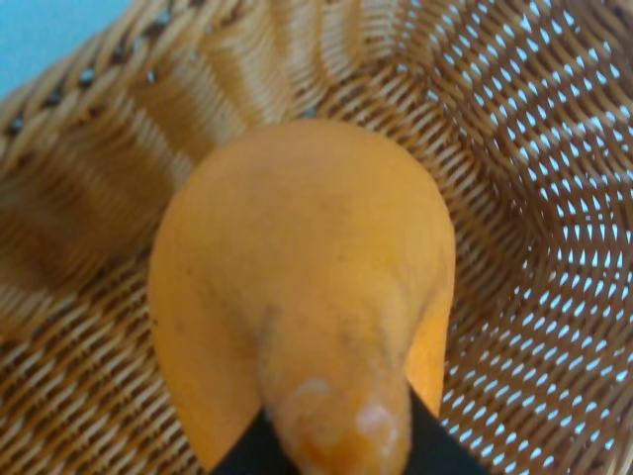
1. is the camera less than 40 centimetres away from the point at x=466, y=59
True or false?
True
2. I need the actual distance from the point at x=529, y=280 to the point at x=137, y=309, not the on-screen one. Report lengths in cm.
16.5 centimetres
3. Report the depth value at the point at x=137, y=309. Report lengths in cm.
23.0 centimetres
4. what is distance of the point at x=288, y=44 to the camera
Report lengths in cm.
20.1 centimetres
